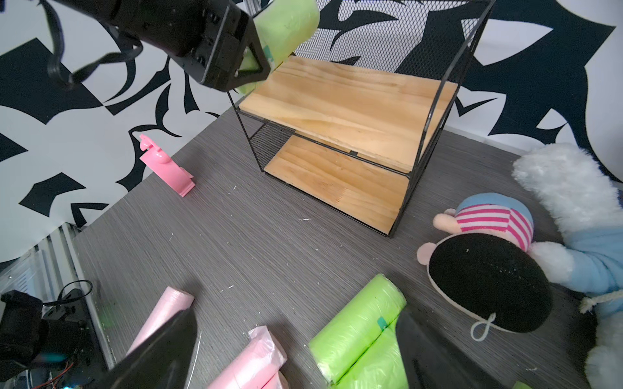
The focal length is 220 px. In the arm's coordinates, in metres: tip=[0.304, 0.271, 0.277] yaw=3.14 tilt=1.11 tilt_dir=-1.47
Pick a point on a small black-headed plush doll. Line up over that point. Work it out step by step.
Small black-headed plush doll: pixel (483, 272)
Where the gripper would land: (338, 352)
Error right in the picture ≈ 0.165 m
Error up in the picture ≈ 0.063 m
Picture right, in the arm's axes = (cos(yaw), sin(yaw)) = (cos(3.14), sin(3.14)) = (-1.000, 0.002)
Picture up, in the arm's axes = (-sin(yaw), cos(yaw)) = (-0.002, -1.000)
Move = error right · picture right + error up · picture up = 0.165 · (-1.000, 0.002) + 0.063 · (-0.002, -1.000) = (-0.165, -0.063) m
Goal = tip + move = (0.304, 0.271) + (-0.165, -0.063) = (0.139, 0.208) m
Length of the move = √((-0.165)² + (-0.063)²) = 0.177 m
Lined up before the move (within 0.02 m)? 0.177 ≥ 0.02, so no
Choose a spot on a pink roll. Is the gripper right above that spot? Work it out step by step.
Pink roll: pixel (176, 300)
Where the gripper would land: (338, 352)
Error right in the picture ≈ -0.253 m
Error up in the picture ≈ 0.066 m
Picture right, in the arm's axes = (cos(yaw), sin(yaw)) = (cos(3.14), sin(3.14)) = (-1.000, 0.002)
Picture up, in the arm's axes = (-sin(yaw), cos(yaw)) = (-0.002, -1.000)
Move = error right · picture right + error up · picture up = -0.253 · (-1.000, 0.002) + 0.066 · (-0.002, -1.000) = (0.253, -0.067) m
Goal = tip + move = (0.304, 0.271) + (0.253, -0.067) = (0.557, 0.204) m
Length of the move = √(0.253² + (-0.067)²) = 0.262 m
Lined up (within 0.02 m)? 0.262 ≥ 0.02, so no
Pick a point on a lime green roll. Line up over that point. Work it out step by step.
Lime green roll: pixel (286, 23)
Where the gripper would land: (338, 352)
Error right in the picture ≈ -0.014 m
Error up in the picture ≈ 0.286 m
Picture right, in the arm's axes = (cos(yaw), sin(yaw)) = (cos(3.14), sin(3.14)) = (-1.000, 0.002)
Picture up, in the arm's axes = (-sin(yaw), cos(yaw)) = (-0.002, -1.000)
Move = error right · picture right + error up · picture up = -0.014 · (-1.000, 0.002) + 0.286 · (-0.002, -1.000) = (0.013, -0.286) m
Goal = tip + move = (0.304, 0.271) + (0.013, -0.286) = (0.317, -0.015) m
Length of the move = √(0.013² + (-0.286)²) = 0.286 m
Lined up before the move (within 0.02 m)? 0.286 ≥ 0.02, so no
